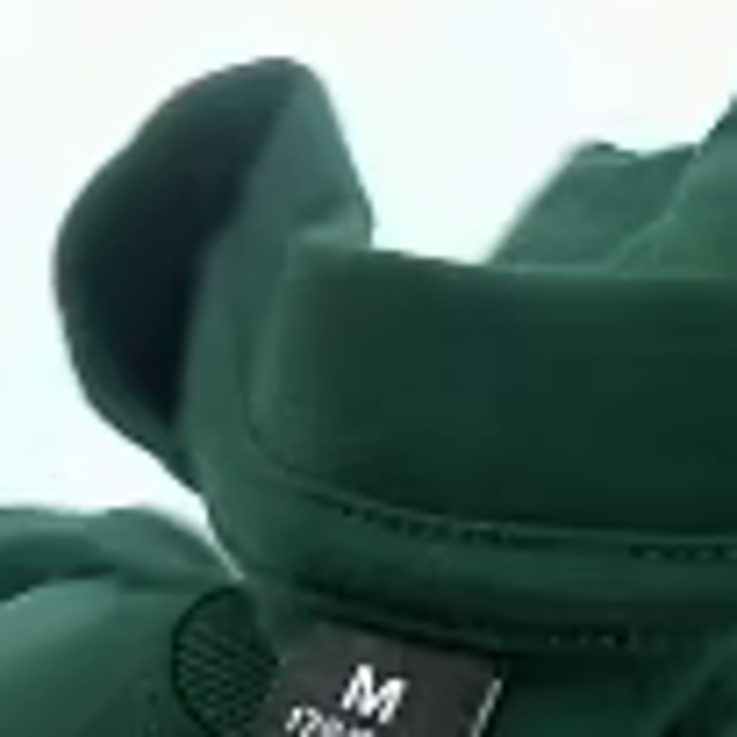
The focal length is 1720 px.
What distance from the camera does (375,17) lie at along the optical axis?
0.60 m

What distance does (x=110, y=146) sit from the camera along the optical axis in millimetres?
589

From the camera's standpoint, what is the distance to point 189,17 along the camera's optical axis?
60.4cm

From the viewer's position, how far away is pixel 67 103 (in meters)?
0.59

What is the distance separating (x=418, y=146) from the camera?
58.5 cm

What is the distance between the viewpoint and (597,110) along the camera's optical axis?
1.931ft

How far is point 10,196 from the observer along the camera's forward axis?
0.58 m

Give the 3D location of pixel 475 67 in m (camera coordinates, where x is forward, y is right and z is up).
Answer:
(0.595, 0.037, 0.102)

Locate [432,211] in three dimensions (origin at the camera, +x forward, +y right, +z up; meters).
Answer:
(0.577, 0.021, 0.052)

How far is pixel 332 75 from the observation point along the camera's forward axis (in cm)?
59.5

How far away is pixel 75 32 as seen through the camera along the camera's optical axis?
60.3 centimetres
